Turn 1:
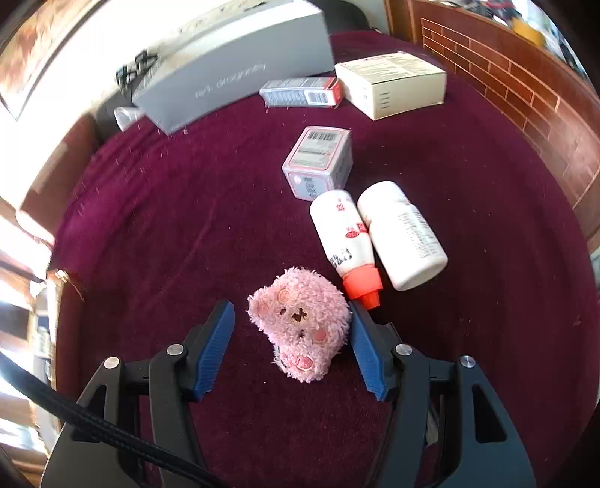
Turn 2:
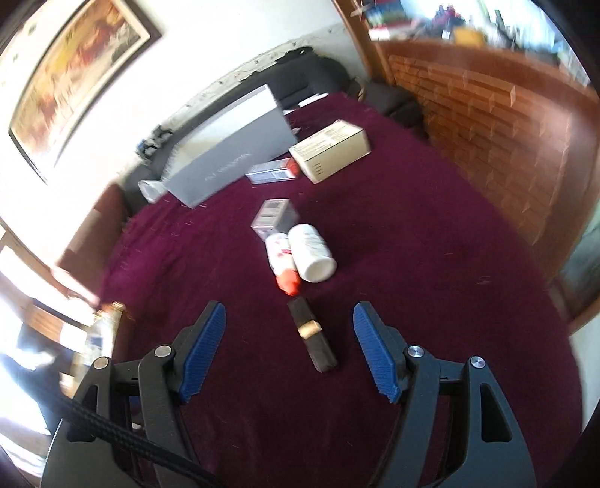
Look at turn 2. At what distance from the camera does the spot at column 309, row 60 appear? Looks like 1.087 m.
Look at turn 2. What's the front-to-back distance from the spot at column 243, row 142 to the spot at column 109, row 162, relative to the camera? It's 1.055 m deeper.
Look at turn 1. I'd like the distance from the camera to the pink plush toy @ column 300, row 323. 0.106 m or so.
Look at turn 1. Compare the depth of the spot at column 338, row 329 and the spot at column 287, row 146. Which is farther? That's the spot at column 287, row 146.
